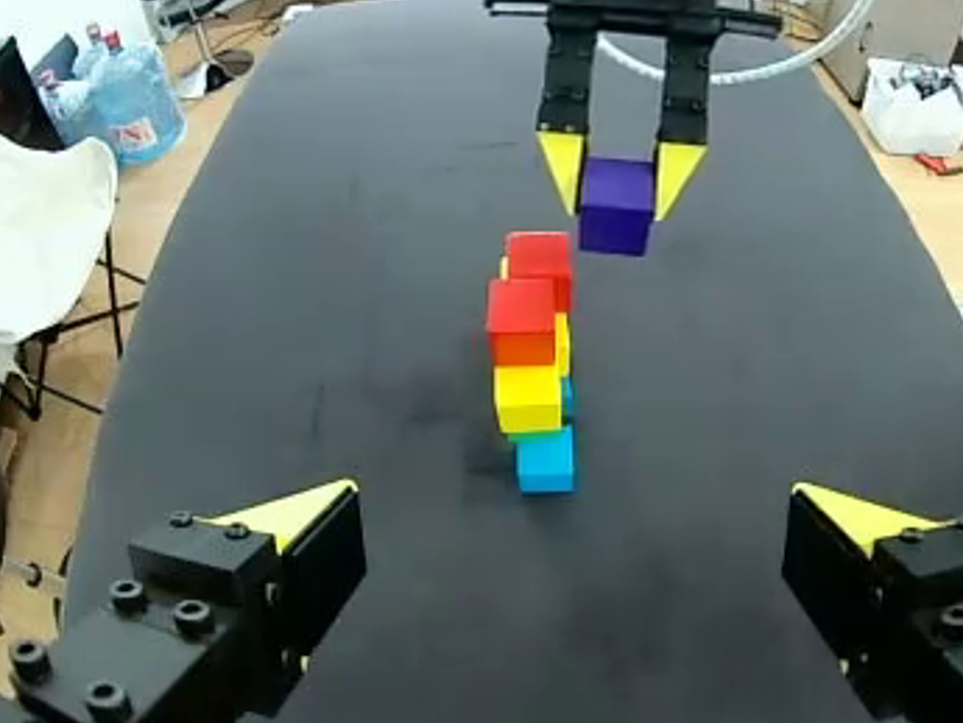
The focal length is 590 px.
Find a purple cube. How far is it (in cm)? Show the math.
Pixel: (615, 182)
Edge pixels: (612, 253), (621, 159)
Size in the image = √((621 − 612)² + (253 − 159)²) = 94 px
True size ≈ 4.2 cm
Distance from the camera = focal length × true size ÷ size in the image = 590 × 4.2 ÷ 94 = 26.4 cm
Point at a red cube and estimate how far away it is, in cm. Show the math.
Pixel: (523, 305)
Edge pixels: (520, 280), (520, 364)
Size in the image = 364 − 280 = 84 px
True size ≈ 3.9 cm
Distance from the camera = focal length × true size ÷ size in the image = 590 × 3.9 ÷ 84 = 27.4 cm
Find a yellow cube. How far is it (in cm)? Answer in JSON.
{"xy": [528, 392], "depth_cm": 27.4}
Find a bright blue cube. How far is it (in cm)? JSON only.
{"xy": [548, 453], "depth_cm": 31.2}
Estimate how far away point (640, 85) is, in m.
0.605
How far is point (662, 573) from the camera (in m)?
0.298
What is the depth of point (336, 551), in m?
0.090
